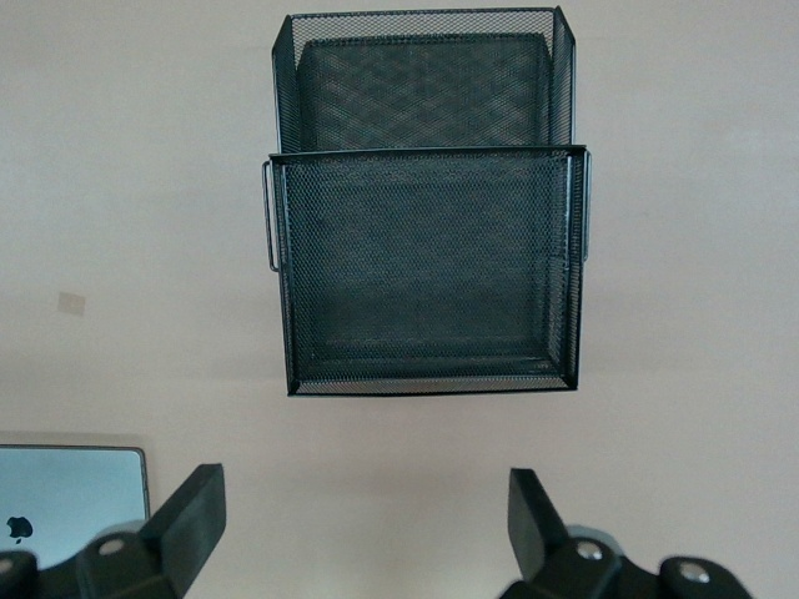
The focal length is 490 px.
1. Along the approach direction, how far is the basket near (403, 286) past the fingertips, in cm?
38.7 cm
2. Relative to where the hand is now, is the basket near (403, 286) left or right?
right
